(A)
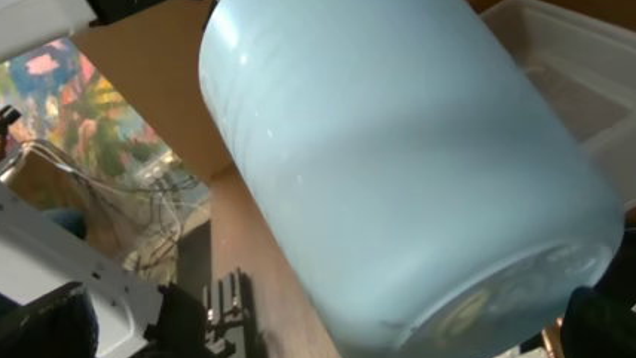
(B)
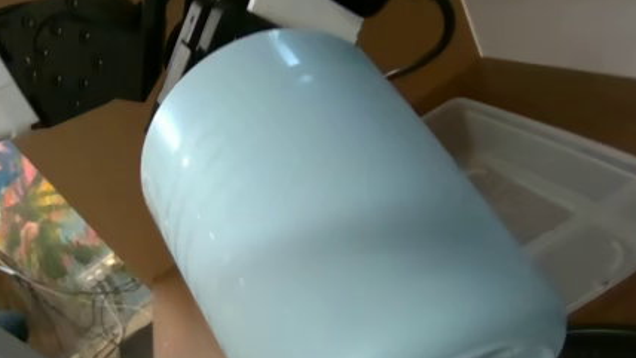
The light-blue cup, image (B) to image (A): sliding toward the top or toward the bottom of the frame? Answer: toward the top
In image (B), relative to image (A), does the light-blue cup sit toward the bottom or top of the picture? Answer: bottom
